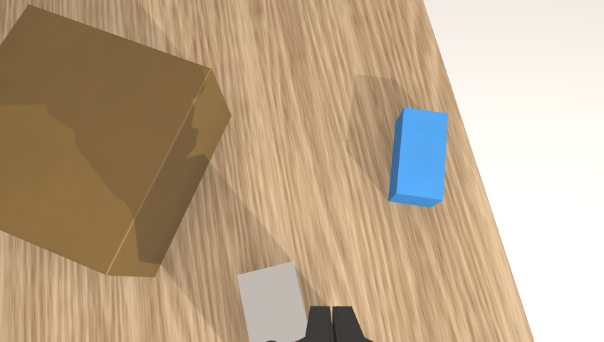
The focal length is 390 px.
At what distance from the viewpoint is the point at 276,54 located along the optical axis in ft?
1.070

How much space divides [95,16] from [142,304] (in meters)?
0.244

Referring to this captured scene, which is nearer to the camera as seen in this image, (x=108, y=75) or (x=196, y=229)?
(x=108, y=75)

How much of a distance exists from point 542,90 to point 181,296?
1.153 meters

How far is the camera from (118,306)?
0.271 metres

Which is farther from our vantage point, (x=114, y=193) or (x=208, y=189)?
(x=208, y=189)

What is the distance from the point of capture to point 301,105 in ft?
1.028

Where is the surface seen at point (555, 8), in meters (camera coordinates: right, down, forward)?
(0.754, -0.484, 1.164)

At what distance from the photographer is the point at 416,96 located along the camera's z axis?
31.5 centimetres

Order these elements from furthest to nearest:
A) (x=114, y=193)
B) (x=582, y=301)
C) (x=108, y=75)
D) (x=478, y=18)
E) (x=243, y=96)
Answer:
1. (x=478, y=18)
2. (x=582, y=301)
3. (x=243, y=96)
4. (x=108, y=75)
5. (x=114, y=193)

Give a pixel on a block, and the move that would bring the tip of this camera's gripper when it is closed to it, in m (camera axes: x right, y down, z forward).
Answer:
(273,304), offset (-0.030, 0.021, 0.083)

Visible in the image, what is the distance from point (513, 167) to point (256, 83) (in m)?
0.926

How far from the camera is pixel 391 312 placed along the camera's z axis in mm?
270

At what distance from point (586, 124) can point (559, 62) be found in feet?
0.637

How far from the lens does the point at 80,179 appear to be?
222mm

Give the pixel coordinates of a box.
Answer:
[100,142]

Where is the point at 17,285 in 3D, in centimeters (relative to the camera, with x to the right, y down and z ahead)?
(-20.0, 8.0, 27.5)

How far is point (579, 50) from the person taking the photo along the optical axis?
112.5 cm

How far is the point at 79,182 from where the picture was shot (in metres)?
0.222
